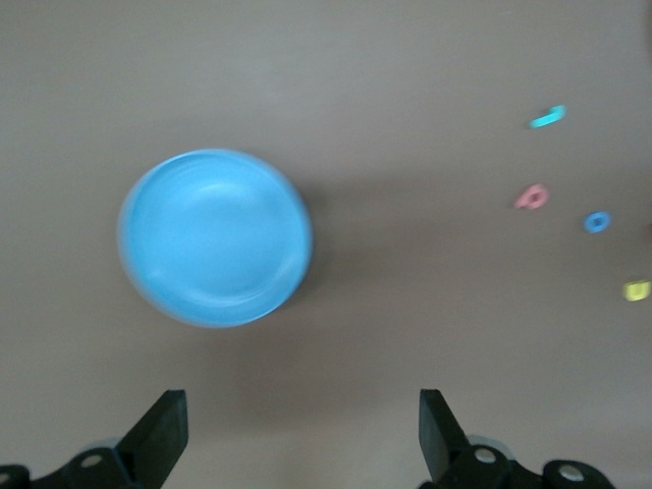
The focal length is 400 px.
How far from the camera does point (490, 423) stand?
0.552 meters

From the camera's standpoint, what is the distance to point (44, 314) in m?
0.460

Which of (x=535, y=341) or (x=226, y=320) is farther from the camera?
(x=535, y=341)

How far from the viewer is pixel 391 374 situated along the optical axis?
1.698 ft

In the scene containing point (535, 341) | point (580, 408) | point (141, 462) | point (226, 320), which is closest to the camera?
point (141, 462)

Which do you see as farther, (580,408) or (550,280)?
(580,408)

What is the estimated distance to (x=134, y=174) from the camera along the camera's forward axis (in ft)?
1.386

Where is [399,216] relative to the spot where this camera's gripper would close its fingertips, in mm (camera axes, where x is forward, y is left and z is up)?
(293, -92, 100)

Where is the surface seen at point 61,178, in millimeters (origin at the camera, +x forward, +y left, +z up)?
(418, 286, 75)

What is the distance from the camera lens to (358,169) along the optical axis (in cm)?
43.8

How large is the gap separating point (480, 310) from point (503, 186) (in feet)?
0.513

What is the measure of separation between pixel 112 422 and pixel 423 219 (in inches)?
18.57

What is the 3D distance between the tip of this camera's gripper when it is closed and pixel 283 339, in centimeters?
33.5

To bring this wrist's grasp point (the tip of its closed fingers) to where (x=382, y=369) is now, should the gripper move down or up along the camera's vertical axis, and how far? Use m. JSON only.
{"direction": "down", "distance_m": 0.095}

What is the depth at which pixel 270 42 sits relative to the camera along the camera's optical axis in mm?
395

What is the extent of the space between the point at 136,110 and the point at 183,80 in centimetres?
5.9

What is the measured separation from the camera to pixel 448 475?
0.323ft

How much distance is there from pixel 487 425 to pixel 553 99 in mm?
432

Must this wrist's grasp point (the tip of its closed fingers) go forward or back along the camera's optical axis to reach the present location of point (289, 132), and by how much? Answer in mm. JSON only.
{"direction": "forward", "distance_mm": 258}

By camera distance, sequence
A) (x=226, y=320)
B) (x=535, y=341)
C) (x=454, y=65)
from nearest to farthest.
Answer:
(x=454, y=65) < (x=226, y=320) < (x=535, y=341)

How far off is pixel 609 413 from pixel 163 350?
24.52 inches

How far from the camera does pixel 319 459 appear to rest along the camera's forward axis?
1.804 feet

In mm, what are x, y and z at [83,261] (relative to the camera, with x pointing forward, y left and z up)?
(446, 280, -14)

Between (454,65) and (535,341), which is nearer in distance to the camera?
(454,65)

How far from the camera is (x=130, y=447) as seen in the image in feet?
0.374

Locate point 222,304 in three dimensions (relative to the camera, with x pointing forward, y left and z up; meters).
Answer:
(0.460, 0.124, -0.064)

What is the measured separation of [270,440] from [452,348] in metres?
0.275
